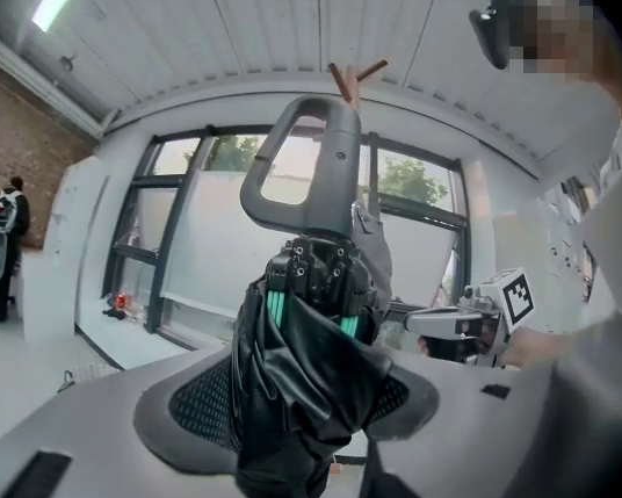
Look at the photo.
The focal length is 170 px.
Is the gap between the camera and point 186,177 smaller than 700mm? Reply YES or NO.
NO
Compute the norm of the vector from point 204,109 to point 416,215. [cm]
about 223.8cm
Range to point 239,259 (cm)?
about 132.8cm
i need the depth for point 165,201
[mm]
about 1457mm
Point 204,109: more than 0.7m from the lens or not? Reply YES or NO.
YES
